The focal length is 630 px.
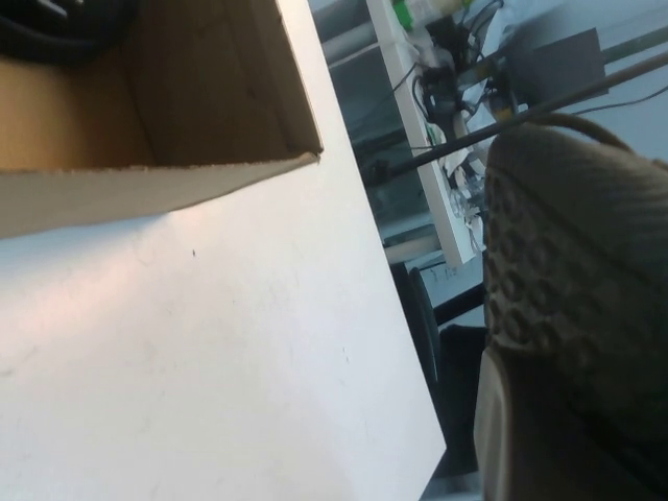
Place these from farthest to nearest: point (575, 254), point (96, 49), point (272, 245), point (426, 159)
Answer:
point (426, 159) → point (272, 245) → point (96, 49) → point (575, 254)

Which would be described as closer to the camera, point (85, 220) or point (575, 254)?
point (575, 254)

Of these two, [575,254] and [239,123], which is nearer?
[575,254]

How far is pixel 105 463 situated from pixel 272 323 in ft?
0.73

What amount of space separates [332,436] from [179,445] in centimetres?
21.7

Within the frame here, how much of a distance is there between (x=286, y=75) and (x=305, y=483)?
330 mm

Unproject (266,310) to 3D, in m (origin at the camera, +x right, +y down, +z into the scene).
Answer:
(-0.055, 0.040, 0.552)

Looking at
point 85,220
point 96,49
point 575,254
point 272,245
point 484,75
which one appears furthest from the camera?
point 484,75

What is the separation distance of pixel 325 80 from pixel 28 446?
658 millimetres

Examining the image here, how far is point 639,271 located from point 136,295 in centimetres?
36.7

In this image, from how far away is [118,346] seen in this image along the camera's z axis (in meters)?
0.39

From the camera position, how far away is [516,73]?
217.5cm

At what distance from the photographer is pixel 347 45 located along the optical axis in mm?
1437

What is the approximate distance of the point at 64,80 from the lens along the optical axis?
398mm

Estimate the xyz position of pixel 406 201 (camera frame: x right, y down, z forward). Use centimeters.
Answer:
(34.2, -28.0, 281.6)

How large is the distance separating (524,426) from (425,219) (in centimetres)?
277.3

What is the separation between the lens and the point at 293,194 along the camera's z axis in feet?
2.18

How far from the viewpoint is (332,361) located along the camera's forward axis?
64.2 cm

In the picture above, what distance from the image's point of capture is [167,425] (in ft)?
1.33

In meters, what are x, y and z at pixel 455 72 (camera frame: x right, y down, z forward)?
(0.337, -0.515, 1.704)

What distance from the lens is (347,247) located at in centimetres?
75.8

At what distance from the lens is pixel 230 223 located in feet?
1.77

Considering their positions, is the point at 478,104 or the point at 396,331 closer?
the point at 396,331
